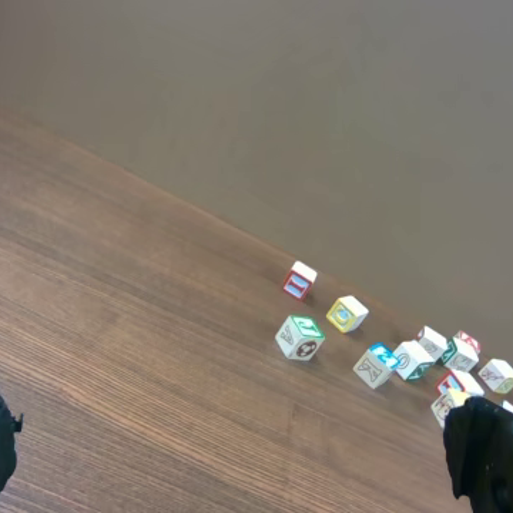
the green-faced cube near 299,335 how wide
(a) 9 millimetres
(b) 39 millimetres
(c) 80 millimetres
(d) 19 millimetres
(b)
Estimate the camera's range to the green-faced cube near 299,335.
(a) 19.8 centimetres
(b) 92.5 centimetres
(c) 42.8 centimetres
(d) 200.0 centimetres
(c)
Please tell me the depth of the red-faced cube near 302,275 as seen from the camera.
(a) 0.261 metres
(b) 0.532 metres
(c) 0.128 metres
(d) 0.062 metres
(b)
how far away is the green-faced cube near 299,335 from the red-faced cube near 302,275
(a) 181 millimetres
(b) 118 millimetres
(b)
